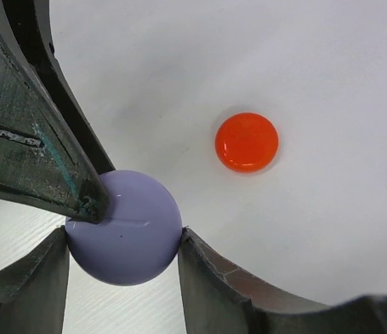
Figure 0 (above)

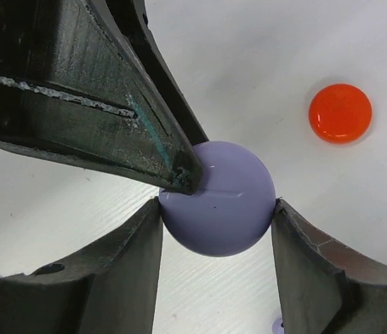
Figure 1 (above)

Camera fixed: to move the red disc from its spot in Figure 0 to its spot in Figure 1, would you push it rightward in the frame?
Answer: yes
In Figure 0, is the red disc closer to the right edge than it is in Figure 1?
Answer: no
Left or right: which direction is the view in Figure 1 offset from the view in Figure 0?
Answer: left
